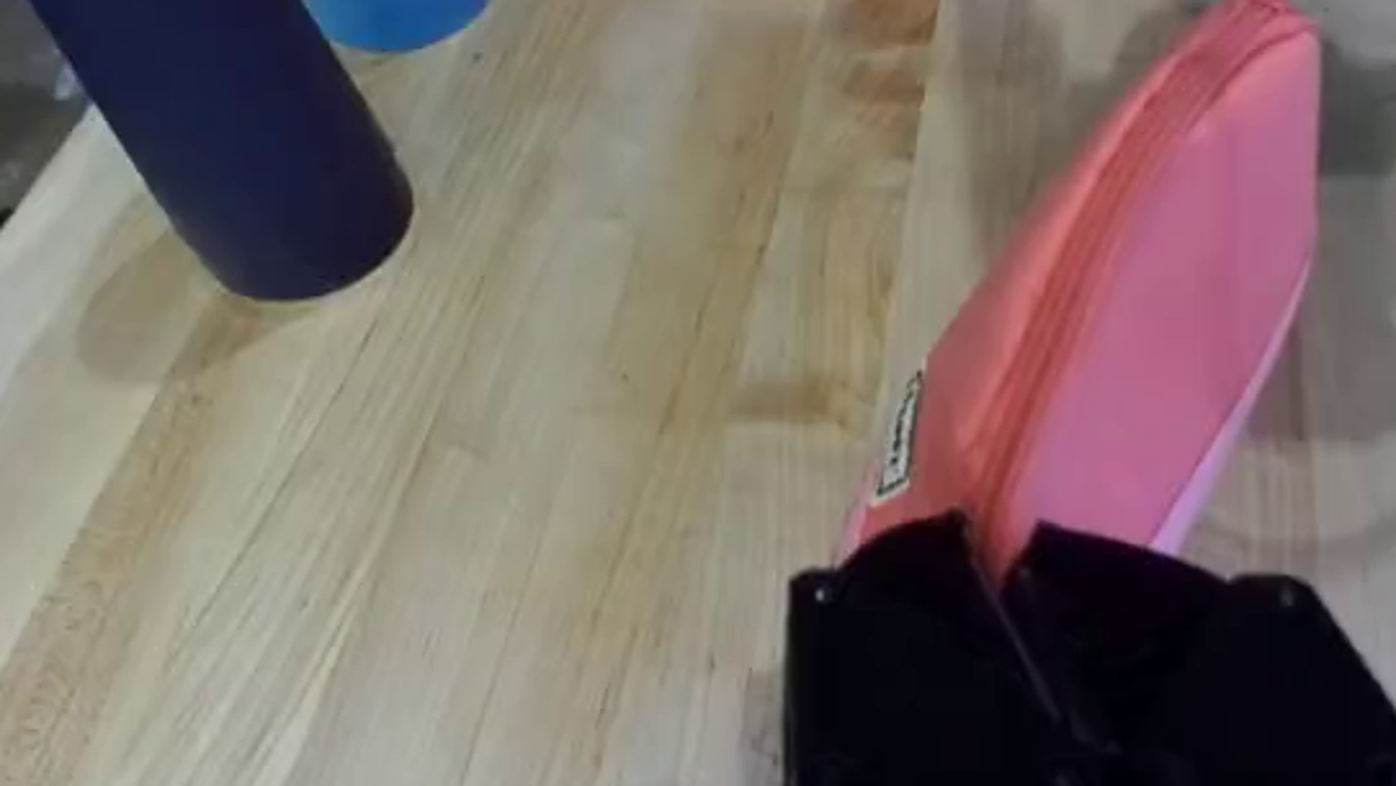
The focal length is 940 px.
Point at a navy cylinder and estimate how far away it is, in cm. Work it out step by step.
Pixel: (233, 130)
Endpoints: (137, 168), (328, 45)
Apparent span = √((328 − 137)² + (168 − 45)²) = 227 px
True span ≈ 6.7 cm
Distance = focal length × true span / apparent span = 940 × 6.7 / 227 = 27.7 cm
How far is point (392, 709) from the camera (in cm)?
25.7
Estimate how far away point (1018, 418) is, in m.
0.187
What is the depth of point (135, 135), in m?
0.268
